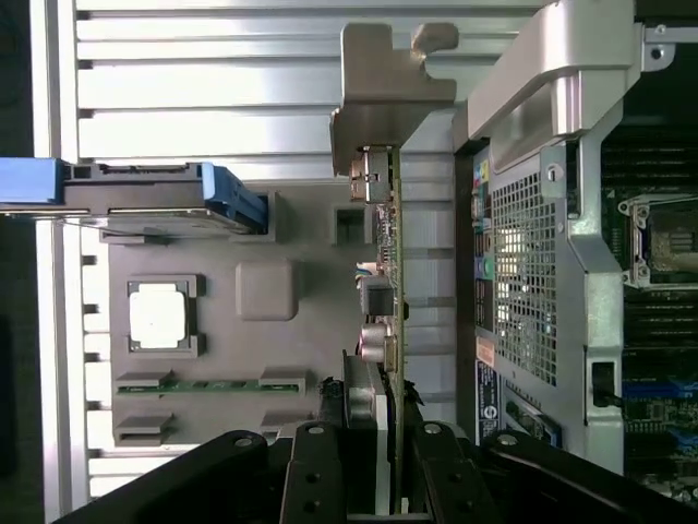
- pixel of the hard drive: column 165, row 197
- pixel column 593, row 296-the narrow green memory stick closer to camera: Pixel column 593, row 296.
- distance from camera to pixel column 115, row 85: 14 inches.
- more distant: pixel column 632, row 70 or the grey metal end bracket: Pixel column 632, row 70.
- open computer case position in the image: column 534, row 274
